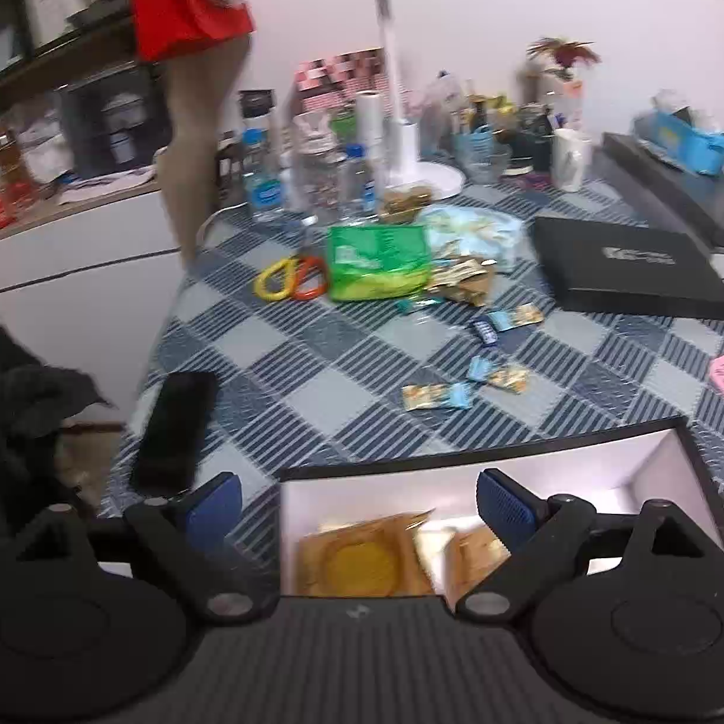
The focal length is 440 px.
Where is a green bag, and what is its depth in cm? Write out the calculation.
Location: (377, 261)
Edge pixels: (327, 263), (430, 262)
Size in the image = sqrt((430 - 327)^2 + (263 - 262)^2) = 103 px
Actual size ≈ 12.8 cm
Depth = focal length * actual size / size in the image = 440 * 12.8 / 103 = 54.7 cm
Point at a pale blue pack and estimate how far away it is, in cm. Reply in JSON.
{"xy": [474, 235], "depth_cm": 58.7}
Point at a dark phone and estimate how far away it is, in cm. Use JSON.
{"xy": [173, 429], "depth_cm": 44.0}
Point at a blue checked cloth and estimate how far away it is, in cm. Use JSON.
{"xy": [309, 394], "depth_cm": 47.6}
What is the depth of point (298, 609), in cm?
6.0
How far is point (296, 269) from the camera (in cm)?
63.7
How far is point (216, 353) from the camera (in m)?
0.531
